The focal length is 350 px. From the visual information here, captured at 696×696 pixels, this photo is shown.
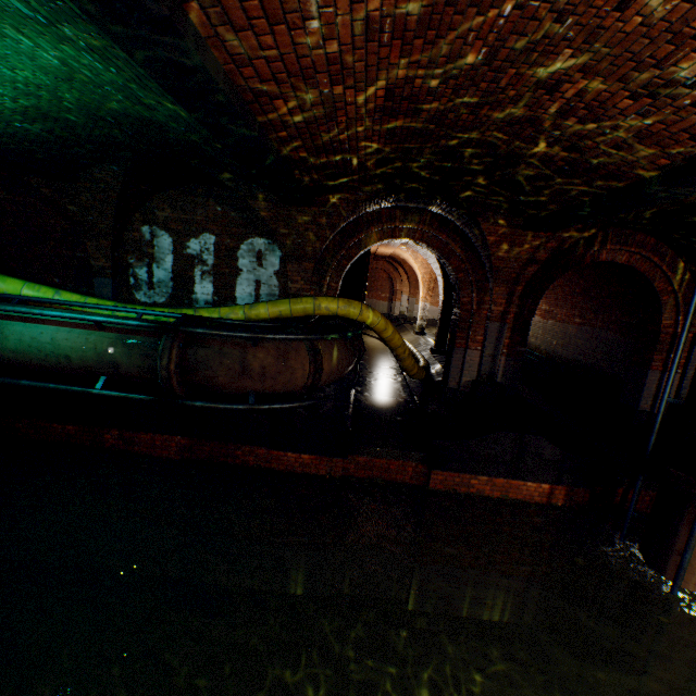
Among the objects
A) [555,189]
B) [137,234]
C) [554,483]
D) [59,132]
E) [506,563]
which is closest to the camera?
[555,189]

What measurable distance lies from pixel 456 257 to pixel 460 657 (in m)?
8.88

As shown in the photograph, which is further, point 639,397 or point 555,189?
point 639,397

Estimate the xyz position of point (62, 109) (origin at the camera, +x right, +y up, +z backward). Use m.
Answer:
(-3.95, 3.30, -4.81)

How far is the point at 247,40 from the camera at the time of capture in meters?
2.50

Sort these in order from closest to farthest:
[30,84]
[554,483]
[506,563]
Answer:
[30,84]
[554,483]
[506,563]

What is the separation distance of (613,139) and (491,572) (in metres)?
8.16

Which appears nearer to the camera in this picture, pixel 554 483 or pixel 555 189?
pixel 555 189

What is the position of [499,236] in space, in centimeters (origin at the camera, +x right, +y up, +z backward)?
(330, 242, -756)

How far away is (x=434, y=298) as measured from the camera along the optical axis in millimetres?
28703

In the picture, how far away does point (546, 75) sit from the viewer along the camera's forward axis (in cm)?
294

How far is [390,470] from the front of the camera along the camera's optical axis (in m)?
7.49

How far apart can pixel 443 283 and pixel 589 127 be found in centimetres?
1011

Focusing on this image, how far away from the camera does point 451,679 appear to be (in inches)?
278

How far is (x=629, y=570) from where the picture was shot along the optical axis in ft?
25.2

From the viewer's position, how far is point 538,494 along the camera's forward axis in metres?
7.23

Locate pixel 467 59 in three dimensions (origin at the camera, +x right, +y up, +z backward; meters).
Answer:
(0.97, 2.36, -2.85)

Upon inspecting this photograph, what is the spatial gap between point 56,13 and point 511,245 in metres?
7.72

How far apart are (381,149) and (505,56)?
227 cm

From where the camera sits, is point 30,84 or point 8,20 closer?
point 8,20

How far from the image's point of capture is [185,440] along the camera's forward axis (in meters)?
7.36

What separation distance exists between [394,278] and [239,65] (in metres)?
26.1

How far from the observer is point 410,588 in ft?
25.8
